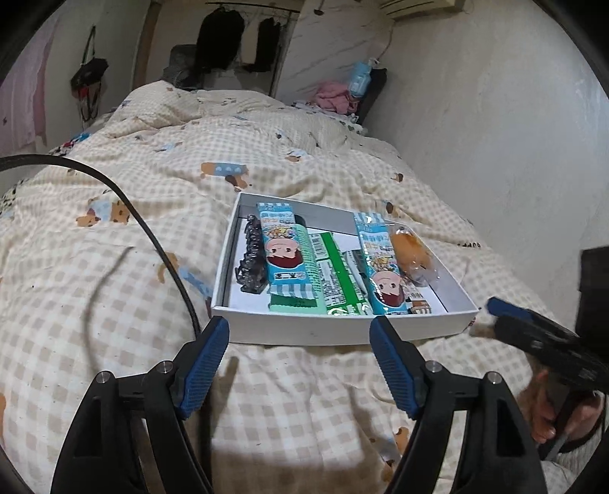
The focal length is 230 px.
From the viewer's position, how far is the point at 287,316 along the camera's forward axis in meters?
0.146

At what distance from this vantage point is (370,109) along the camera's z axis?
4.547ft

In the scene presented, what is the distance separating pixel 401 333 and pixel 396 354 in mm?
118

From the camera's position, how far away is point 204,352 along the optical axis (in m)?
0.082

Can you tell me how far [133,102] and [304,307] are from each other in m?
0.866

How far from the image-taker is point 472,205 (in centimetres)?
63.8

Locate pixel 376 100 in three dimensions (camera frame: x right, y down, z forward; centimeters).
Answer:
(55.4, -113.0, 130.9)

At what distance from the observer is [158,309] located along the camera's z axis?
0.373ft

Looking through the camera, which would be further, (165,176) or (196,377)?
(165,176)

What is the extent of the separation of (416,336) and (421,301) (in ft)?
0.178

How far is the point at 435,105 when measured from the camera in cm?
78.0

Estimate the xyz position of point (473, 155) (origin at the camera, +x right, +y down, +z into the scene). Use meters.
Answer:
(0.642, -0.380, 0.616)

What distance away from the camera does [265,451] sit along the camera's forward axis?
0.090 metres

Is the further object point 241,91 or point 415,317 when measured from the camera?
point 241,91

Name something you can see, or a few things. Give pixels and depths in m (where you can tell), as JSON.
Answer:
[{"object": "wall", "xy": [495, 133]}, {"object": "orange wrapped snack", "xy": [413, 255], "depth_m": 0.250}, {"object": "black cable", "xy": [152, 236]}, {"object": "green pack", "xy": [335, 281], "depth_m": 0.223}, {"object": "white shallow box", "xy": [316, 329], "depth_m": 0.158}]

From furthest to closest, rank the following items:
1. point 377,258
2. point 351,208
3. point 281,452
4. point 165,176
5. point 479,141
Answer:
point 479,141 → point 351,208 → point 165,176 → point 377,258 → point 281,452

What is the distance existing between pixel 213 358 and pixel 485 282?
309 mm

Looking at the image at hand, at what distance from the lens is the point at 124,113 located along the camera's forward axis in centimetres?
48.1
